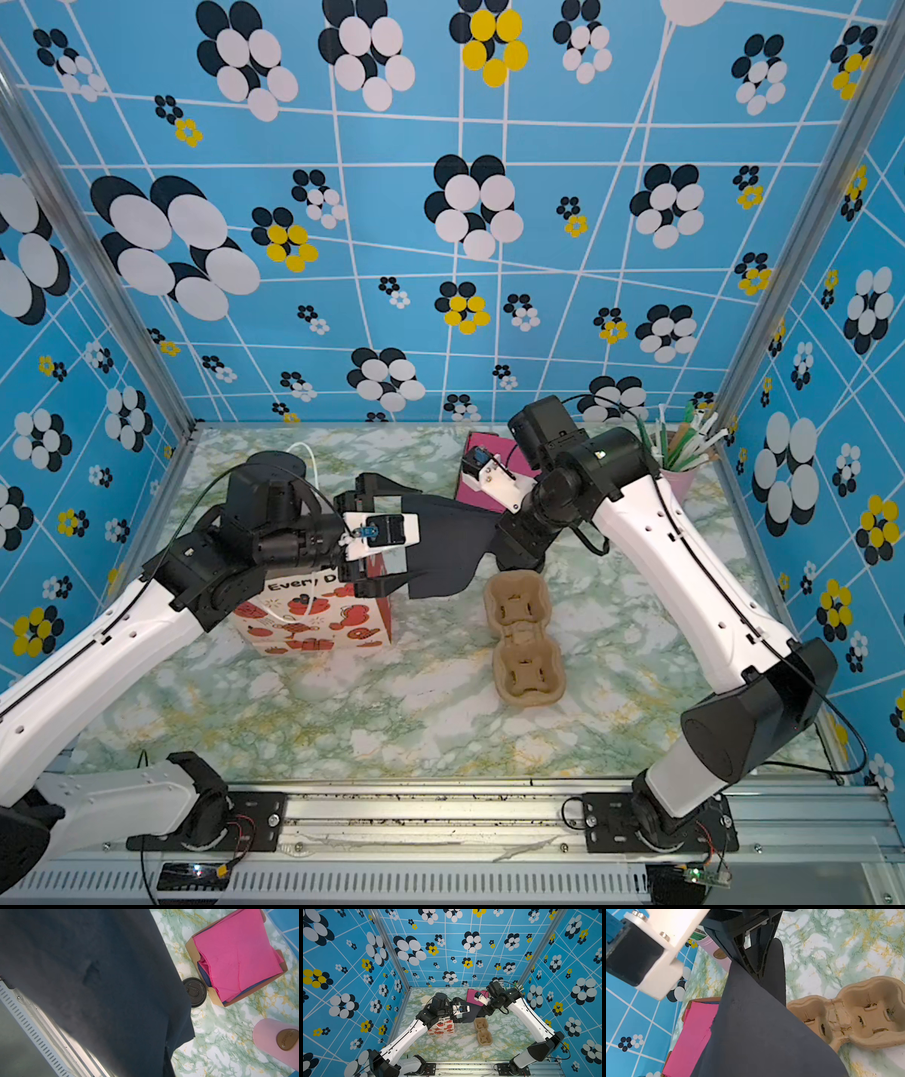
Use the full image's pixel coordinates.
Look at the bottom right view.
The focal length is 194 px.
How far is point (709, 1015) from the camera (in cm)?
52.9
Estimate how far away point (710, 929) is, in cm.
17.0
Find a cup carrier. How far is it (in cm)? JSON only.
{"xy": [872, 1012], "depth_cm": 34.5}
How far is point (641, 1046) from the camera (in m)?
0.600
